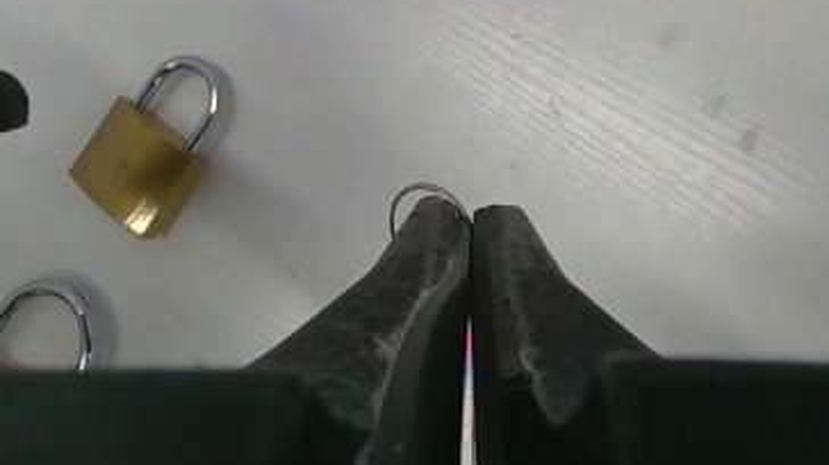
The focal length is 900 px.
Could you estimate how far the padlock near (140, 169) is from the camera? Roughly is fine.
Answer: Looks like 36 centimeters.
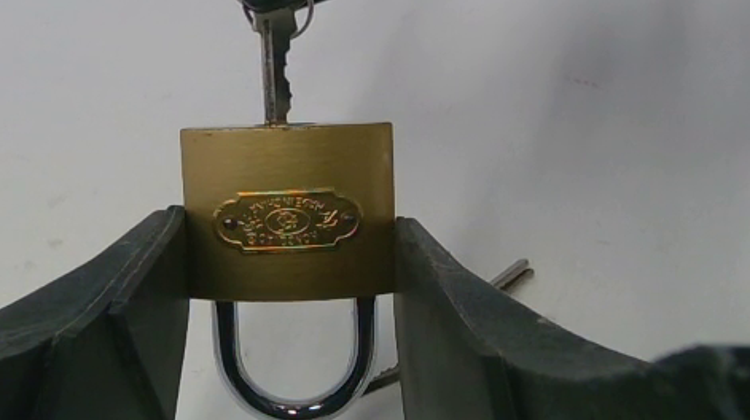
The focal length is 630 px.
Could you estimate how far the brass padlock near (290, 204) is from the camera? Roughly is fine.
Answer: Looks like 14 centimeters.
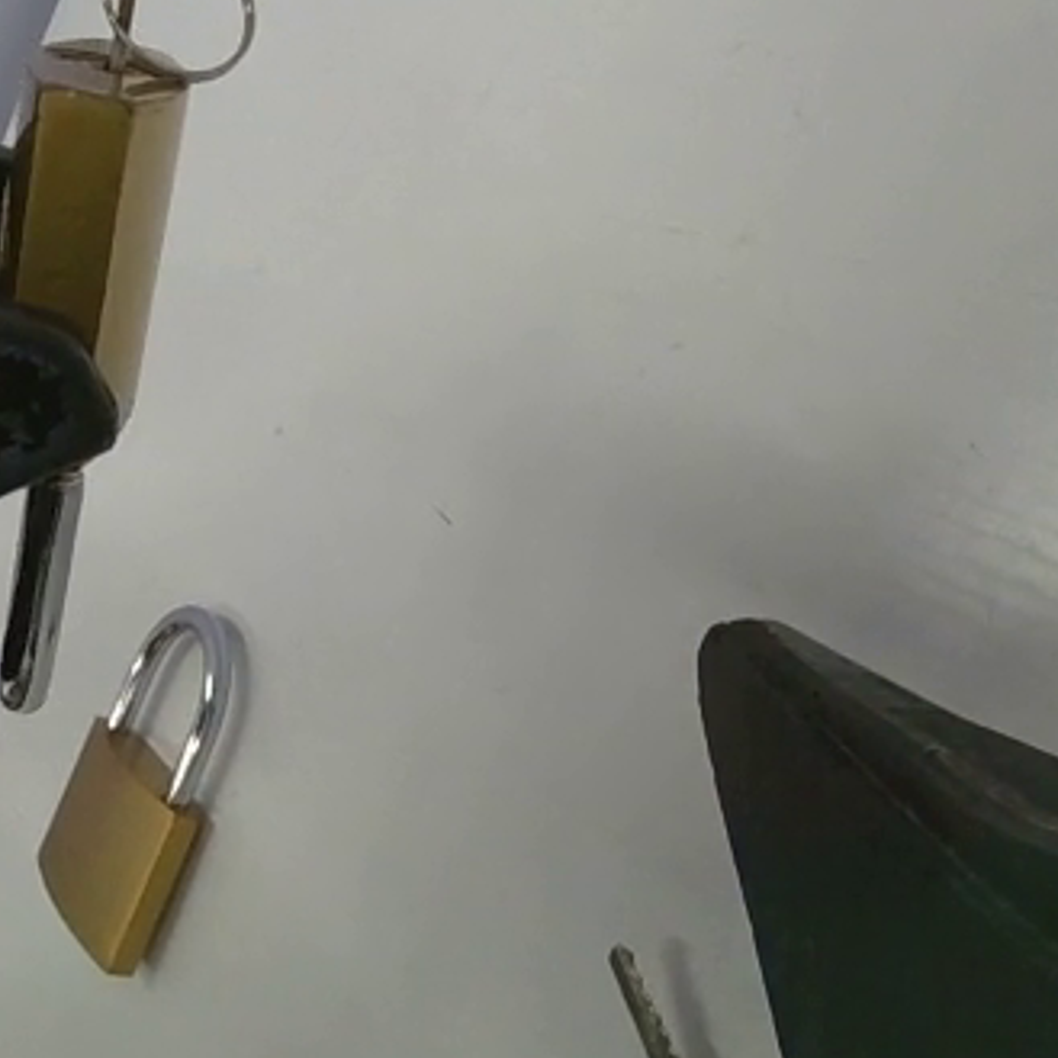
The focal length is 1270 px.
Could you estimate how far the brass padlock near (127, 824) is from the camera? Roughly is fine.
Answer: Looks like 36 centimeters.
